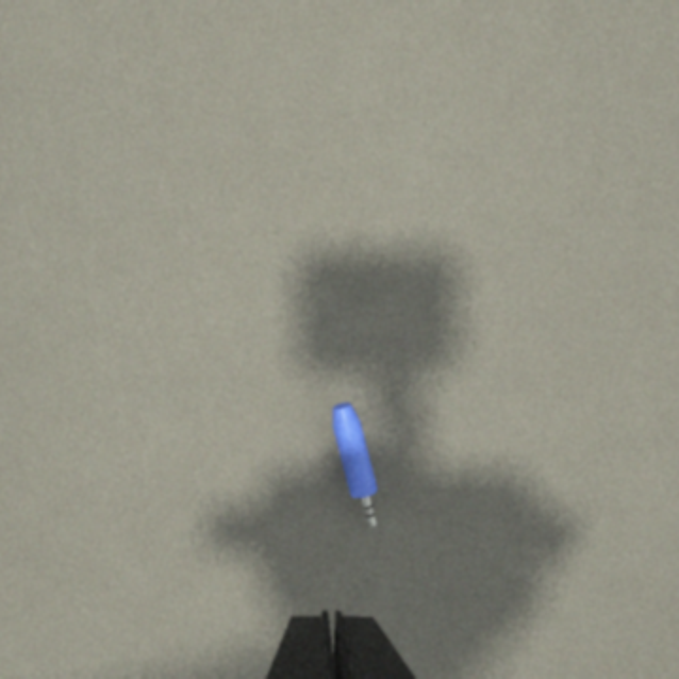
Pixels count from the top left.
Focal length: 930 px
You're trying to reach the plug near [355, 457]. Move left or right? right
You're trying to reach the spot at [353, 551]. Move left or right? right
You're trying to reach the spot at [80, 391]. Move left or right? left
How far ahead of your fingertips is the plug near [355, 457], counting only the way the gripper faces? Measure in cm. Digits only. 19.7
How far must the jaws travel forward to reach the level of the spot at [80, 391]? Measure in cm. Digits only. 20.5
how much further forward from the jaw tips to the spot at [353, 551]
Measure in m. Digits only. 0.208
